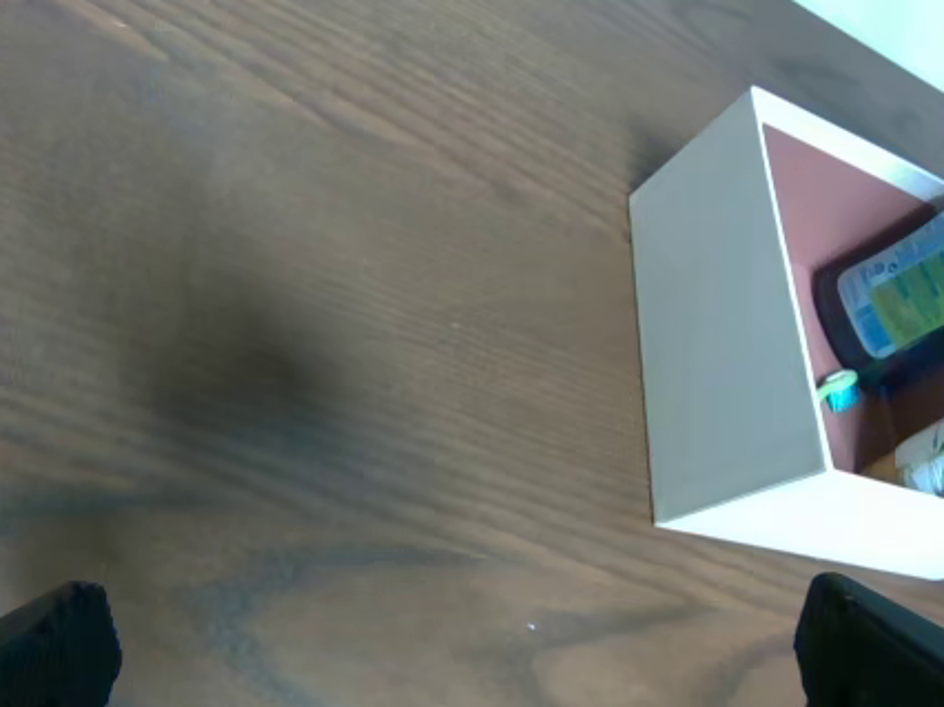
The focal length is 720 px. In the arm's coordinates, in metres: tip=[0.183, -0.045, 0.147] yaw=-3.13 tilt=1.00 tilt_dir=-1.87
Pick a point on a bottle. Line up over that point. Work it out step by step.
Bottle: pixel (918, 295)
Where the gripper would land: (210, 673)
Gap right in the picture ≈ 0.321 m
Gap up in the picture ≈ 0.190 m
Picture right, in the arm's axes = (cos(yaw), sin(yaw)) = (cos(-3.13), sin(-3.13)) = (-1.000, -0.012)
Picture up, in the arm's axes = (-sin(yaw), cos(yaw)) = (0.012, -1.000)
Move = gap right · picture right + gap up · picture up = 0.321 · (-1.000, -0.012) + 0.190 · (0.012, -1.000) = (-0.319, -0.194) m
Goal = tip + move = (0.183, -0.045) + (-0.319, -0.194) = (-0.136, -0.239) m
Length of the move = √((-0.319)² + (-0.194)²) = 0.373 m
Already lined up (within 0.02 m)? 0.373 ≥ 0.02, so no
